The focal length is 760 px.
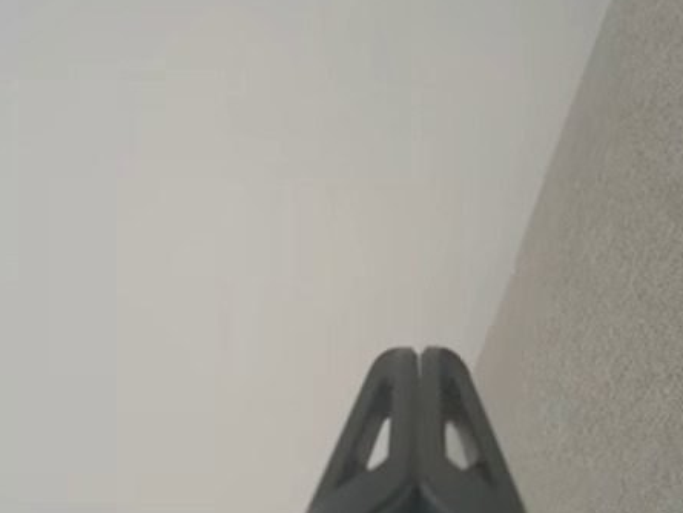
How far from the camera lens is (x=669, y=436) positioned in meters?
0.23

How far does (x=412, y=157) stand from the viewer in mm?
560

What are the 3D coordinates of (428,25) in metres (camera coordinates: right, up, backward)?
(0.062, 0.163, -0.531)

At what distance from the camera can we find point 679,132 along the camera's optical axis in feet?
0.83

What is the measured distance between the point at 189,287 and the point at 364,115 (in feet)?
0.62

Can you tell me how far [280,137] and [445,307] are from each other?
191 millimetres

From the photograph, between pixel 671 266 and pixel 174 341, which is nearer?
pixel 671 266

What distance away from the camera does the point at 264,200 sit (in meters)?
0.57

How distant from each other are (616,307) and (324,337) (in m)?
0.36

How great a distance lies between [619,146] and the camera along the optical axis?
0.30m

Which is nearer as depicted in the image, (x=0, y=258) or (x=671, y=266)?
(x=671, y=266)

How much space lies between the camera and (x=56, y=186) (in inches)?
21.72

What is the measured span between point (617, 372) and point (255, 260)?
0.36m

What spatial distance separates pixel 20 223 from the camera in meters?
0.56

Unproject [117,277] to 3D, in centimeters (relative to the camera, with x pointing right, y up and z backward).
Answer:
(-16.7, -1.6, -58.8)

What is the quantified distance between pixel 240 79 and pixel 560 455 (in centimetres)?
34.1

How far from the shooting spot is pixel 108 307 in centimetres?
60.0

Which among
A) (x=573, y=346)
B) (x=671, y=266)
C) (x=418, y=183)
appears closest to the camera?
(x=671, y=266)

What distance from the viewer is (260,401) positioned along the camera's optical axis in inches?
25.50

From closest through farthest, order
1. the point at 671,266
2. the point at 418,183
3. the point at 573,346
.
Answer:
1. the point at 671,266
2. the point at 573,346
3. the point at 418,183

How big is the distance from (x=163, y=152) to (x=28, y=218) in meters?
0.11

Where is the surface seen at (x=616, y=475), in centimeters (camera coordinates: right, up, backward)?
(9.7, -7.8, -26.3)

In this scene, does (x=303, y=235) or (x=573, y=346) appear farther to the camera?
(x=303, y=235)
